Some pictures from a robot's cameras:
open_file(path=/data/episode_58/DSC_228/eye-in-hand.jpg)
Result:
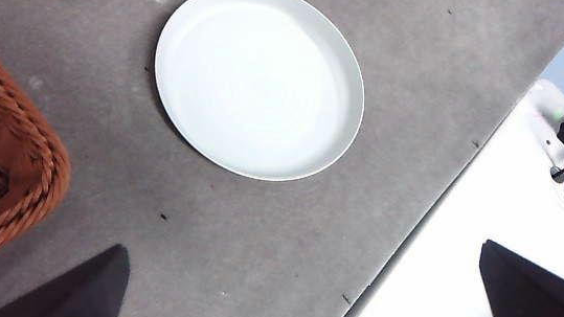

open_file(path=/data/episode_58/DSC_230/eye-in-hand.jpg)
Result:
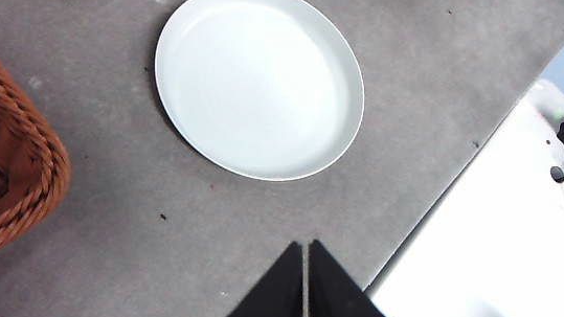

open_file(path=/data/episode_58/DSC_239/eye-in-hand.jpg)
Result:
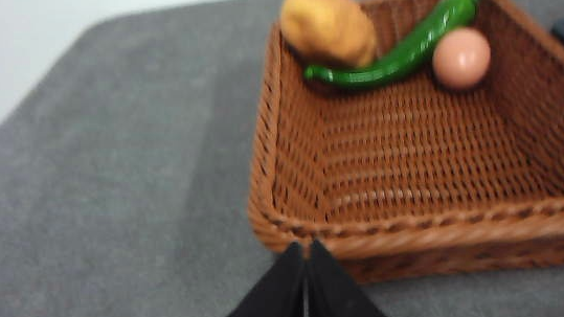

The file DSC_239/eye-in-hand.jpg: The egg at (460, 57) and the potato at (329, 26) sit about 4 inches from each other.
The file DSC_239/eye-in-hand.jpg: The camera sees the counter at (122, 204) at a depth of 13 inches.
